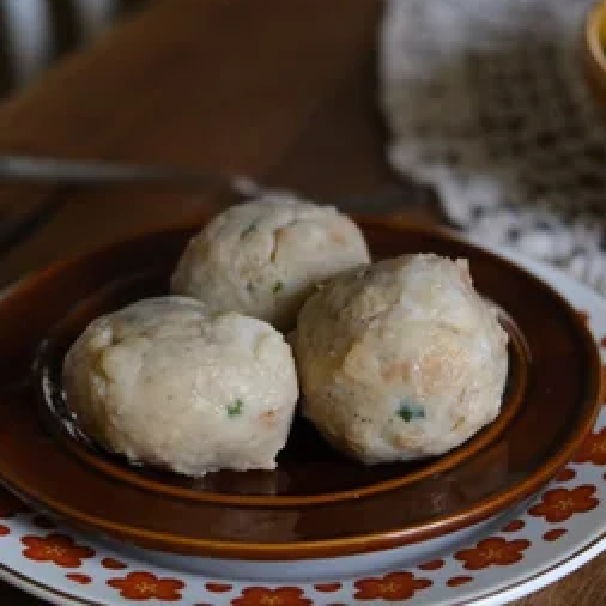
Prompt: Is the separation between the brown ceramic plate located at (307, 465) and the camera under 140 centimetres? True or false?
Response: True.

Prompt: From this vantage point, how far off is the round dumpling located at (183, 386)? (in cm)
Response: Roughly 61.8 centimetres.

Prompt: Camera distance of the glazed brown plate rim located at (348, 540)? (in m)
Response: Roughly 0.597 metres.

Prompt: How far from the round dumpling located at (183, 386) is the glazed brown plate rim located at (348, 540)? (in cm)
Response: Roughly 6.6 centimetres.

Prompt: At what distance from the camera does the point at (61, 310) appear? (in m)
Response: Roughly 0.709 metres.

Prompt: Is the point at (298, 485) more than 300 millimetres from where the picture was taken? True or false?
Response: True.

